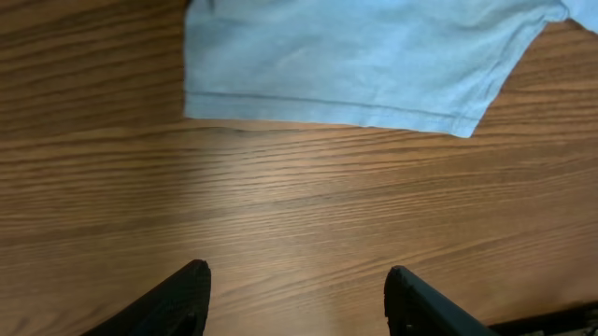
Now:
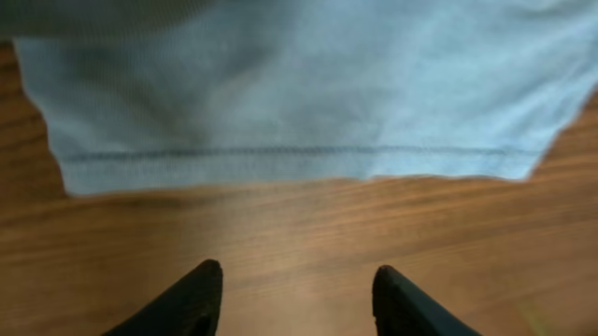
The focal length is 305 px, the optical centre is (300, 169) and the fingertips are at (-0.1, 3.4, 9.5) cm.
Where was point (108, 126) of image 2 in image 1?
[219, 75]
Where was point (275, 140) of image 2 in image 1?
[311, 94]
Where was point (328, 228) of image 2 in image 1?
[337, 164]
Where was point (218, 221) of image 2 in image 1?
[267, 150]
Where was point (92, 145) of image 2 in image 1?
[208, 86]
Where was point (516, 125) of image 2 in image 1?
[460, 98]
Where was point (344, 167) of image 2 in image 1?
[352, 117]
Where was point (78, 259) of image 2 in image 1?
[172, 170]
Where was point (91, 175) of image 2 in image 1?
[202, 105]
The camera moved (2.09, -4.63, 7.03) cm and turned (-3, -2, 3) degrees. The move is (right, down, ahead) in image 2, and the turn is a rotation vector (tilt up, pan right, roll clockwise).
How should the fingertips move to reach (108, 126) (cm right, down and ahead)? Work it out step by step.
In image 1: (219, 75)
Lens distortion: small
With the camera's turn undone = (219, 75) rotated by (3, 2, -3) degrees = (224, 62)
Shift in x = 224 − 108 = 116 px
Pixels from centre = 224 − 300 = -76 px
Depth = (focal length × move right − pixels from centre × move ahead) ÷ shift = (305 × 2.09 − (-76) × 7.03) ÷ 116 = (637.45 − (-534.28)) ÷ 116 = 1171.73 ÷ 116 = 10.1 cm
Right of the camera = (x − centre x) × depth ÷ focal length = (108 − 300) × 10.1 ÷ 305 = -6.4 cm
Down from the camera = (y − centre y) × depth ÷ focal length = (126 − 169) × 10.1 ÷ 305 = -1.4 cm
Offset = (right, down, depth) − fingertips = (-6.4, -1.4, 10.1) − (-0.1, 3.4, 9.5) = (-6.3, -4.8, 0.6) cm
If I closed now, would that point be between the fingertips? no
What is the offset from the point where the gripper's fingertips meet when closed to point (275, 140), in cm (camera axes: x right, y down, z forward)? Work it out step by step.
In image 1: (311, 94)
Lens distortion: small
With the camera's turn undone = (311, 94) rotated by (3, 2, -3) degrees = (317, 76)
Shift in y = 76 − 140 = -64 px
Pixels from centre = 76 − 169 = -93 px
Depth = (focal length × move down − pixels from centre × move ahead) ÷ shift = (305 × (-4.63) − (-93) × 7.03) ÷ (-64) = (-1412.15 − (-653.79)) ÷ (-64) = -758.36 ÷ (-64) = 11.8 cm
Right of the camera = (x − centre x) × depth ÷ focal length = (275 − 300) × 11.8 ÷ 305 = -1.0 cm
Down from the camera = (y − centre y) × depth ÷ focal length = (140 − 169) × 11.8 ÷ 305 = -1.1 cm
Offset = (right, down, depth) − fingertips = (-1.0, -1.1, 11.8) − (-0.1, 3.4, 9.5) = (-0.9, -4.5, 2.3) cm
If I closed now, would that point be between the fingertips? no
